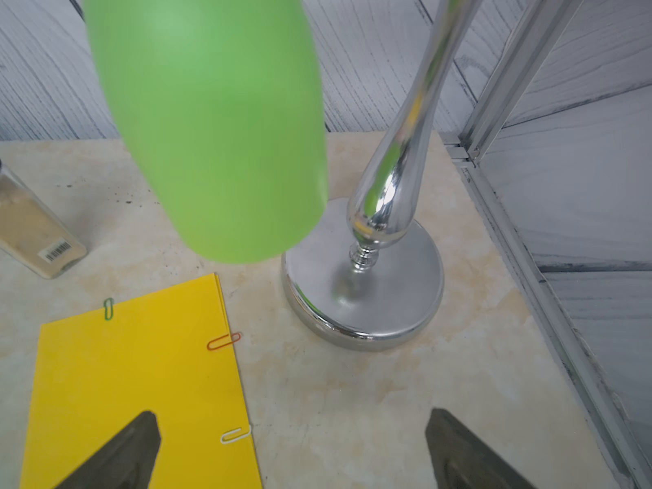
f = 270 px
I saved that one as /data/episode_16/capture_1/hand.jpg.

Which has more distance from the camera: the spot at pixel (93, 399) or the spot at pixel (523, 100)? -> spot at pixel (523, 100)
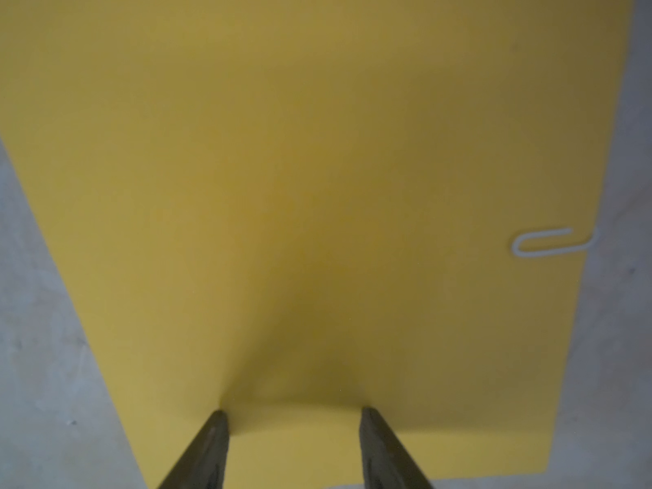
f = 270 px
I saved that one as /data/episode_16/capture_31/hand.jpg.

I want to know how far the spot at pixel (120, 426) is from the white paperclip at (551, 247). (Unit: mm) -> 145
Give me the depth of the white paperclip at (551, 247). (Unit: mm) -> 80
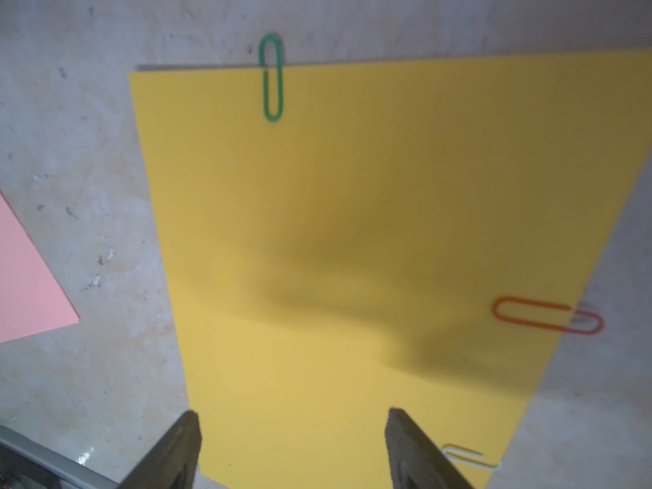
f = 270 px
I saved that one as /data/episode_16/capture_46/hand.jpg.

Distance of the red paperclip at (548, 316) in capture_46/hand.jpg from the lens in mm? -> 93
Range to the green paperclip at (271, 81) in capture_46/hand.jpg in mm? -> 85
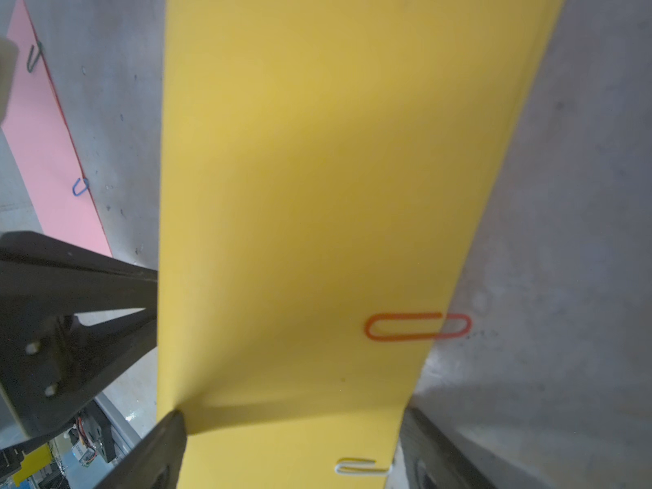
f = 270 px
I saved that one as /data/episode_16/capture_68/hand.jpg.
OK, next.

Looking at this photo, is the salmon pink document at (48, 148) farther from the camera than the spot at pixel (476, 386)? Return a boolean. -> true
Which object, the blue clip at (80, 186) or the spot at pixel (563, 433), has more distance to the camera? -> blue clip at (80, 186)
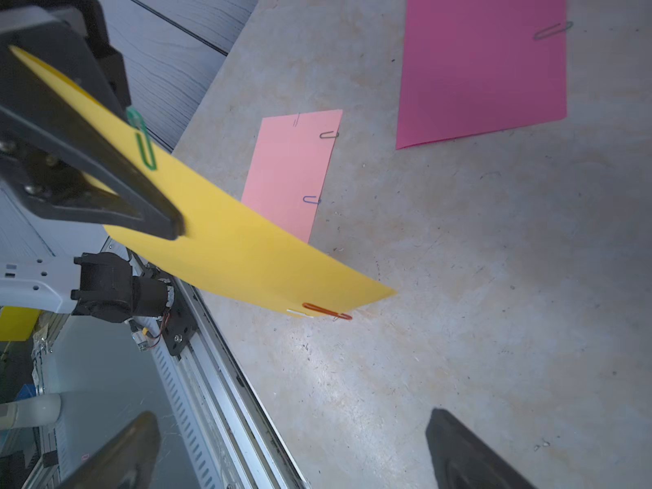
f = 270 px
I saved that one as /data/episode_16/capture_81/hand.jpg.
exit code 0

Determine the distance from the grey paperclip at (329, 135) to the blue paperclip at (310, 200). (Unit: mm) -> 87
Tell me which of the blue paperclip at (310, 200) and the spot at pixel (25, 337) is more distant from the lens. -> spot at pixel (25, 337)
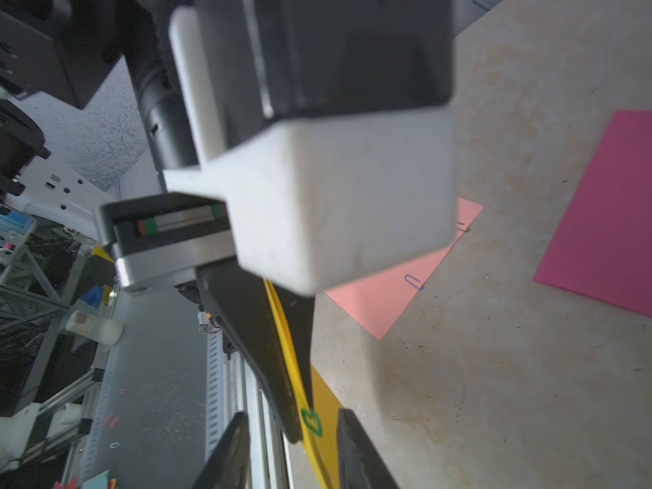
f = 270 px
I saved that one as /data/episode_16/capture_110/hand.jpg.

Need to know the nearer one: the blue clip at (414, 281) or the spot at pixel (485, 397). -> spot at pixel (485, 397)
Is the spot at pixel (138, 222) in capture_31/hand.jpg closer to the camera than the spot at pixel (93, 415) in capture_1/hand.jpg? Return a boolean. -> true
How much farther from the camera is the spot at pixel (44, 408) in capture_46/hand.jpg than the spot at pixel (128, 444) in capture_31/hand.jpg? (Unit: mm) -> 96
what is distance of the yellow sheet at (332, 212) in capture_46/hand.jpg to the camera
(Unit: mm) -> 95
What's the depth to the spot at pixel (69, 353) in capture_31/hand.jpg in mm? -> 78
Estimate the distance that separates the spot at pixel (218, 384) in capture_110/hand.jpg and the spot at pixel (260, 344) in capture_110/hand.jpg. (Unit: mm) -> 412
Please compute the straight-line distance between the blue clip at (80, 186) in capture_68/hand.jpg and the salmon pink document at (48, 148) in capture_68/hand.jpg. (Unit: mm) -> 53
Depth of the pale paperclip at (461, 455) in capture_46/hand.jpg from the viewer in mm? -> 119
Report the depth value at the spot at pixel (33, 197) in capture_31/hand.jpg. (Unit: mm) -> 65
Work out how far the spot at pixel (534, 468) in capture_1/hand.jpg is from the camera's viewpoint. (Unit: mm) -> 195
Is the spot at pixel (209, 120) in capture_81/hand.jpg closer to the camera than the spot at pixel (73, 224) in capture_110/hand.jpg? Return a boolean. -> false
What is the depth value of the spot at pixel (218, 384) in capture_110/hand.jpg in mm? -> 427
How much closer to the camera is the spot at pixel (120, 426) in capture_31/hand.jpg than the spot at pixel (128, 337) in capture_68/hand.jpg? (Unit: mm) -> 29
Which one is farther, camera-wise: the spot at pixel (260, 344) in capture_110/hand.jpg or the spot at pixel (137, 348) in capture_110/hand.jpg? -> spot at pixel (137, 348) in capture_110/hand.jpg
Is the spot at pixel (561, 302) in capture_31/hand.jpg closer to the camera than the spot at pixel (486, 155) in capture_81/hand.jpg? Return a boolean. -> true
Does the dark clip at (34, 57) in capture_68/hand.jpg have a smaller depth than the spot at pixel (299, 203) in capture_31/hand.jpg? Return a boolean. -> false
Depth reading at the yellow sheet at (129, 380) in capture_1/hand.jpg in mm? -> 183
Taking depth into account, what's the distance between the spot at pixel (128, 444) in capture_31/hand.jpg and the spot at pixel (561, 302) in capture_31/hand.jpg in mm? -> 147
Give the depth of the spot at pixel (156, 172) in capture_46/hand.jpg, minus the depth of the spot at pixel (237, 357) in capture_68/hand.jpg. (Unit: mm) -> 23
